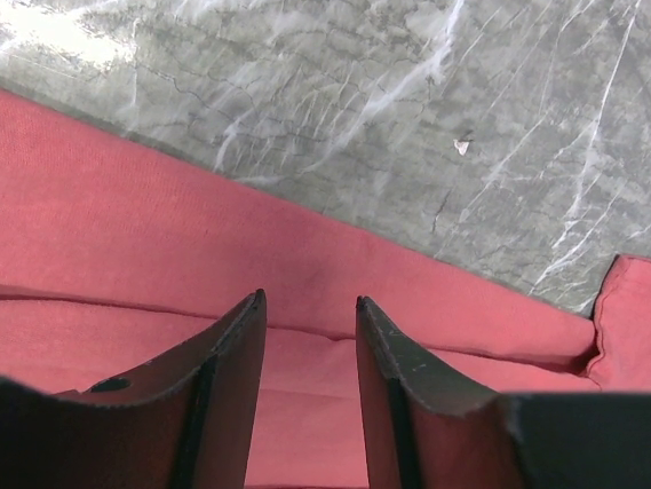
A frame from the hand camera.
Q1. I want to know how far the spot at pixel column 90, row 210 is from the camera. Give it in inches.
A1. 6.3

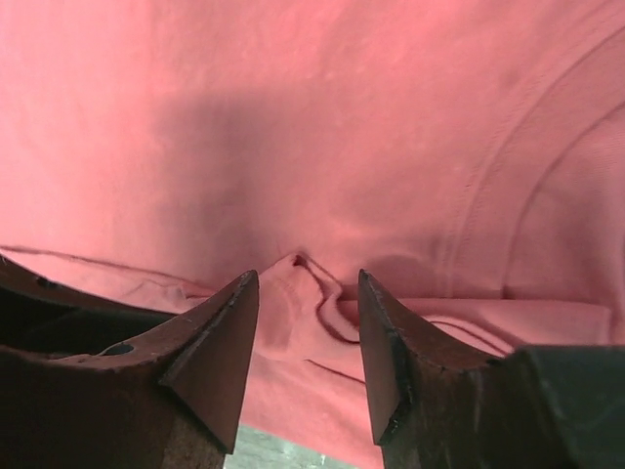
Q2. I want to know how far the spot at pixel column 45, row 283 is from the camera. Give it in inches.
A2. 7.0

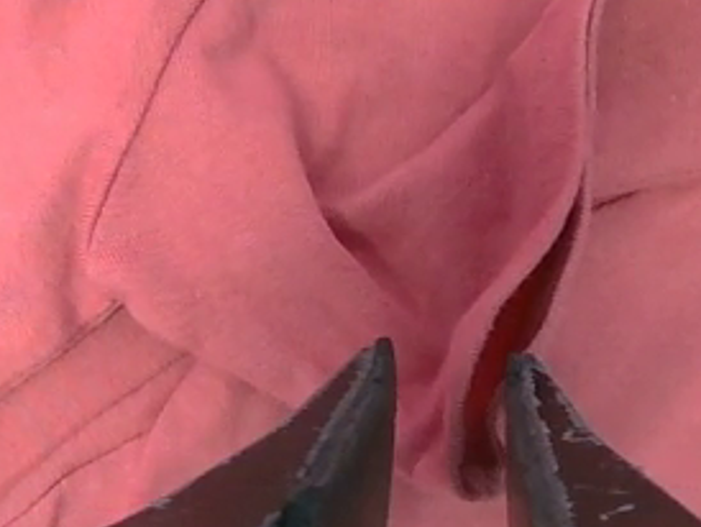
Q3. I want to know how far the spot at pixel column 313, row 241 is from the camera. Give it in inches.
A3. 7.0

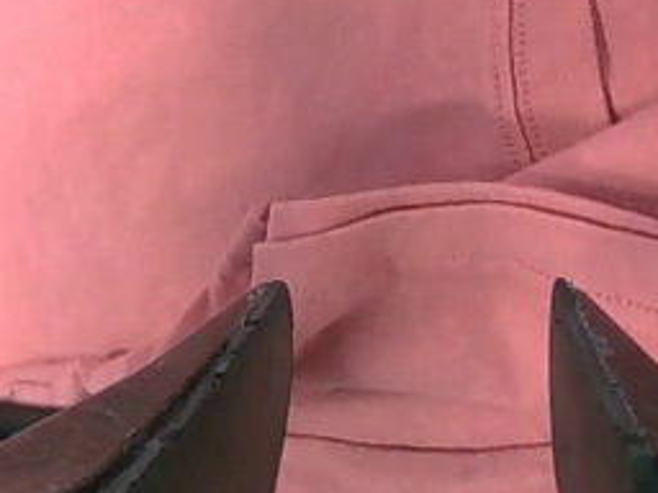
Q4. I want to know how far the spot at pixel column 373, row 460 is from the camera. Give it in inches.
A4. 10.3

